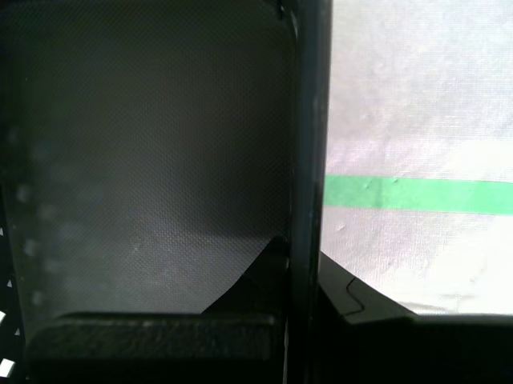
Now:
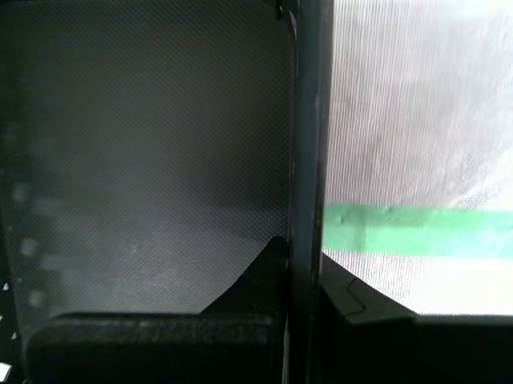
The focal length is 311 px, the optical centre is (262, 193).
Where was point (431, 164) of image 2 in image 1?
[420, 151]
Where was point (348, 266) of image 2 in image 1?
[371, 218]
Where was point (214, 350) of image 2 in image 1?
on the gripper
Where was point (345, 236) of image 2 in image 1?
[368, 198]
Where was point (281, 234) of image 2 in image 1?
moved
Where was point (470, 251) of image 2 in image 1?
[446, 206]
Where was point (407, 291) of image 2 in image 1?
[409, 234]
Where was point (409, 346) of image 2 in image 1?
on the gripper
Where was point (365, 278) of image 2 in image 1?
[382, 226]
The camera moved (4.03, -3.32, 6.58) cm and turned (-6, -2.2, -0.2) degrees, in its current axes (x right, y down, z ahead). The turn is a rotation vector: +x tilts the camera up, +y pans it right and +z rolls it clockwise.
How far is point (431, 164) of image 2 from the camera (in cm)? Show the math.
Same point in image 1: (420, 151)
Lens distortion: small
Without the rotation = (420, 151) rotated by (6, 2.2, 0.2) degrees = (439, 117)
Parallax in y = 117 - 164 = -47 px
Pixels from centre = 117 - 193 = -76 px
Depth = (focal length * move down - pixels from centre * move ahead) / parallax = (311 * (-3.32) - (-76) * 6.58) / (-47) = (-1032.52 - (-500.08)) / (-47) = -532.44 / (-47) = 11.3 cm
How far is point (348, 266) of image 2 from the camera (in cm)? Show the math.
Same point in image 1: (371, 218)
Lens distortion: small
Without the rotation = (371, 218) rotated by (6, 2.2, 0.2) degrees = (384, 186)
Parallax in y = 186 - 266 = -80 px
Pixels from centre = 186 - 193 = -7 px
Depth = (focal length * move down - pixels from centre * move ahead) / parallax = (311 * (-3.32) - (-7) * 6.58) / (-80) = (-1032.52 - (-46.06)) / (-80) = -986.46 / (-80) = 12.3 cm
